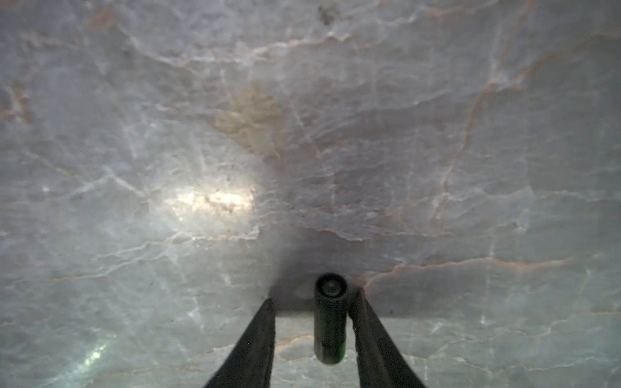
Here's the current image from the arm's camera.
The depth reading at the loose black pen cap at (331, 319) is 9 cm.
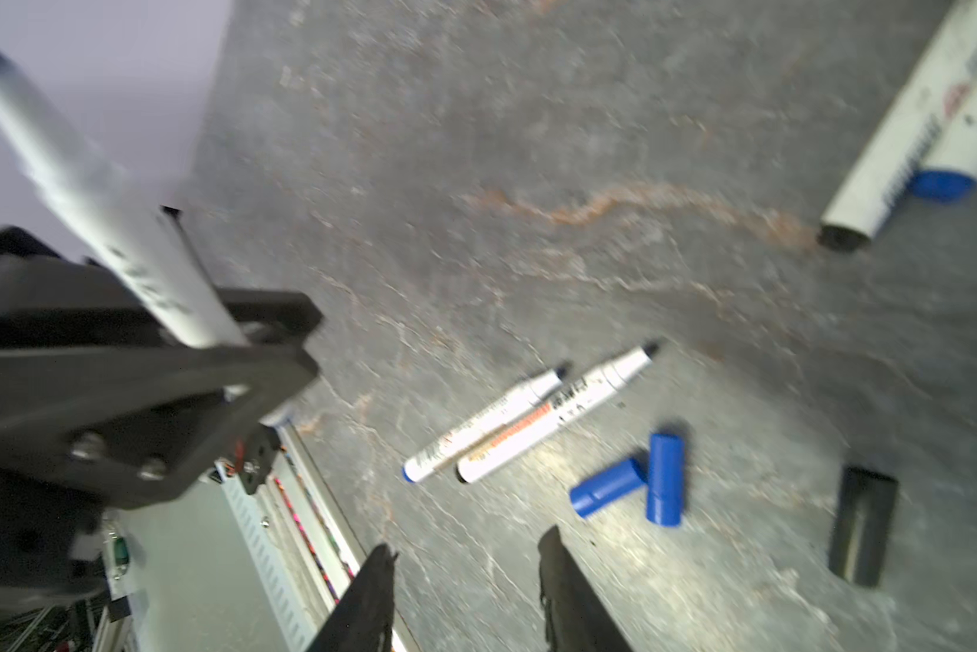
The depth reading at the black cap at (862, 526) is 13 cm.
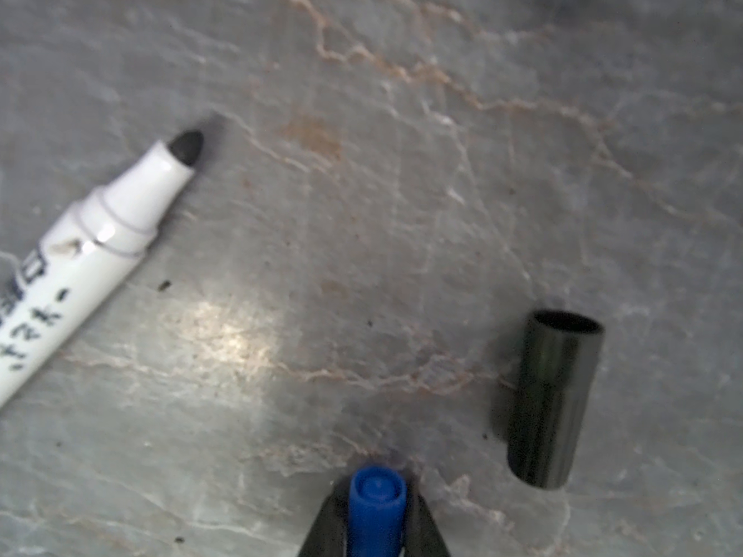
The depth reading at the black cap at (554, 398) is 7 cm.
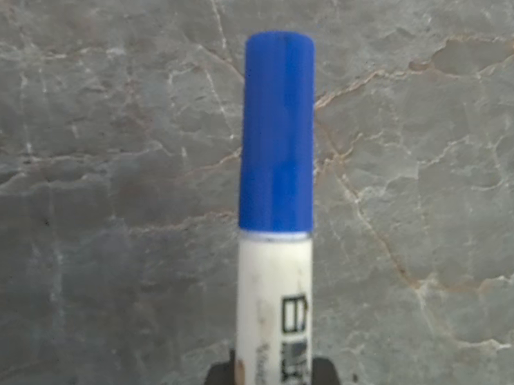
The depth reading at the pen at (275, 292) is 8 cm.
